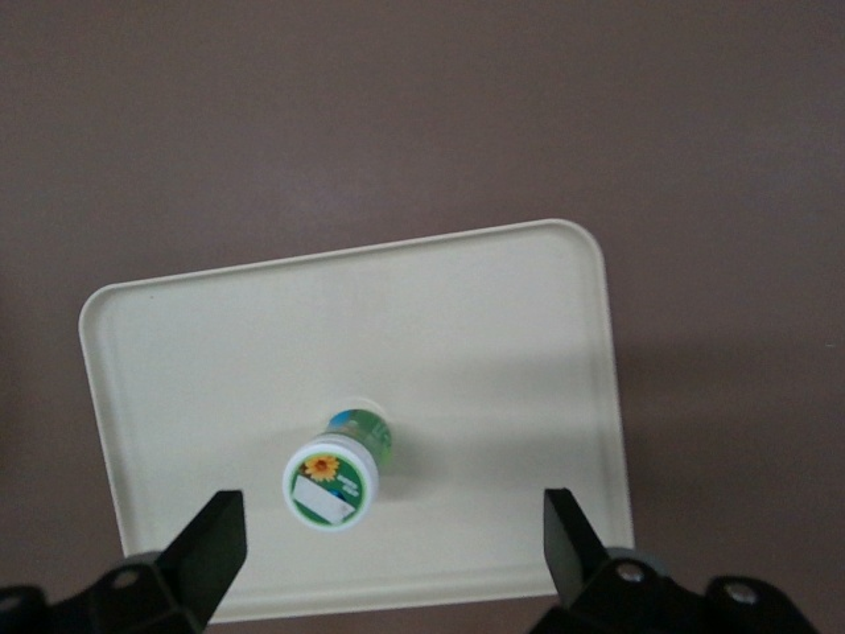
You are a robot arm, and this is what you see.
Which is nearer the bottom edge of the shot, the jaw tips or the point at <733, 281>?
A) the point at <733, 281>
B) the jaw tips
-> B
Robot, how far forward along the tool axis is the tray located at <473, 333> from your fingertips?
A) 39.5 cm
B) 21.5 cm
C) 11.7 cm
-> B
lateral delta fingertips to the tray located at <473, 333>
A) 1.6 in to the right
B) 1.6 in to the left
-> A
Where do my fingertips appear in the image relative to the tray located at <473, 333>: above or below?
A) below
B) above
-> A
